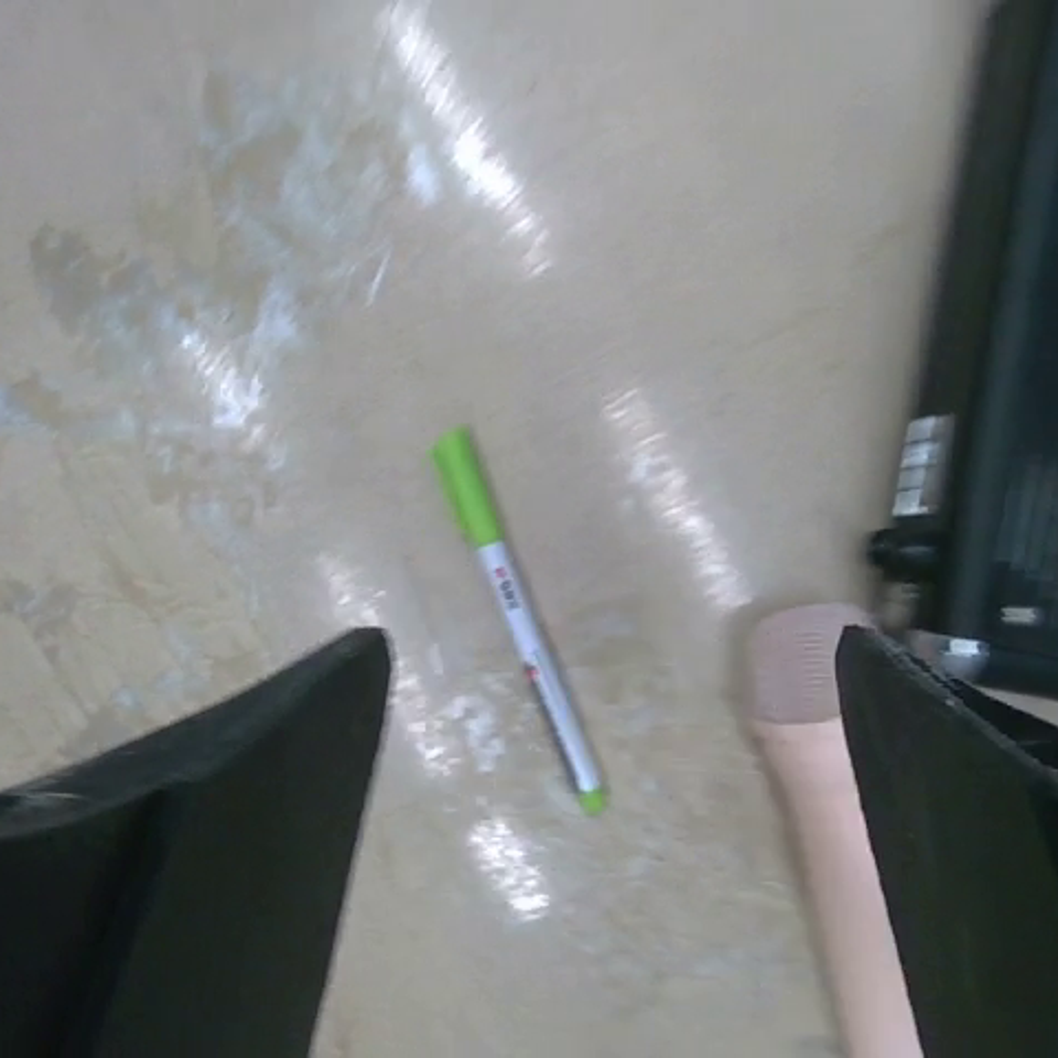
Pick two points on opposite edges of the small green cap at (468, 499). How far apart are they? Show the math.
Actual size ≈ 4.1 cm
Endpoints: (447, 434), (484, 545)
Apparent size = √((484 − 447)² + (545 − 434)²) = 117 px
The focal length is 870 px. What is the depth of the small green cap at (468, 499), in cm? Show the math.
Depth = focal length × actual size ÷ apparent size = 870 × 4.1 ÷ 117 = 30.5 cm
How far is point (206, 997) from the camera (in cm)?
8.5
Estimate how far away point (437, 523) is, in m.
0.307
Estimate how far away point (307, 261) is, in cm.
30.3
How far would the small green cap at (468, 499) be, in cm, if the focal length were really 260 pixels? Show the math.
Depth = focal length × actual size ÷ apparent size = 260 × 4.1 ÷ 117 = 9.1 cm
